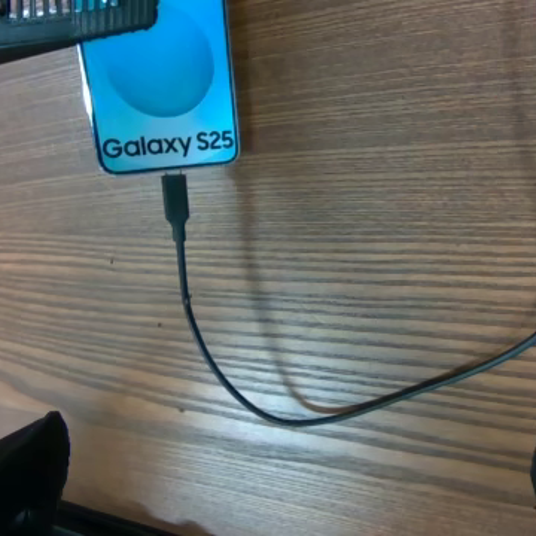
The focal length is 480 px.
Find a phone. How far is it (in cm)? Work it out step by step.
Location: (160, 69)
Endpoints: (84, 93), (232, 78)
Apparent size = sqrt((232 - 84)^2 + (93 - 78)^2) = 149 px
True size: about 7.1 cm
Depth = focal length * true size / apparent size = 480 * 7.1 / 149 = 22.9 cm
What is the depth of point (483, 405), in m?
0.242
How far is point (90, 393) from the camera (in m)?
0.362
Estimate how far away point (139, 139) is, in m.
0.236
